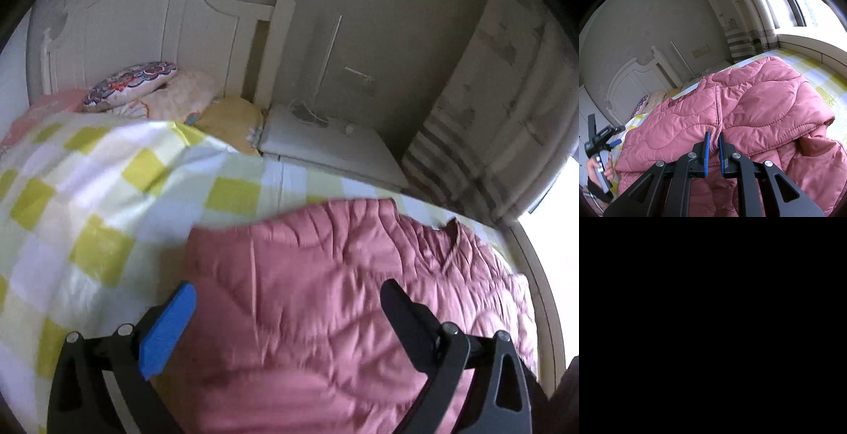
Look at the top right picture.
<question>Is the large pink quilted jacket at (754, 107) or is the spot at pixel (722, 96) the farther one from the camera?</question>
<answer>The spot at pixel (722, 96)</answer>
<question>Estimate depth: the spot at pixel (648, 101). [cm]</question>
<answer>115.6 cm</answer>
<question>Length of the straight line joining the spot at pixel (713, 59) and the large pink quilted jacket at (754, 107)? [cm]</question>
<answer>115.5 cm</answer>
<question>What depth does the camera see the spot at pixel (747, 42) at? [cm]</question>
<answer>61.0 cm</answer>
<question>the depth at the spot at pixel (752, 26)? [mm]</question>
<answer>426 mm</answer>
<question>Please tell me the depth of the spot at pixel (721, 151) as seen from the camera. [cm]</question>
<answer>8.7 cm</answer>
